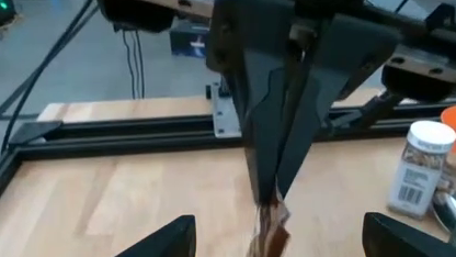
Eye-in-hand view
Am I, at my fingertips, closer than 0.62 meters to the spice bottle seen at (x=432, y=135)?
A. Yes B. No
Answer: A
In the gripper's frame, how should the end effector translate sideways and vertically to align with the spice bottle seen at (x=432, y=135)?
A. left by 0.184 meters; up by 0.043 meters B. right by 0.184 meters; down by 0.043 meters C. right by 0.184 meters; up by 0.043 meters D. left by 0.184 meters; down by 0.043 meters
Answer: B
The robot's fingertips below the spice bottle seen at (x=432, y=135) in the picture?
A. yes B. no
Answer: A
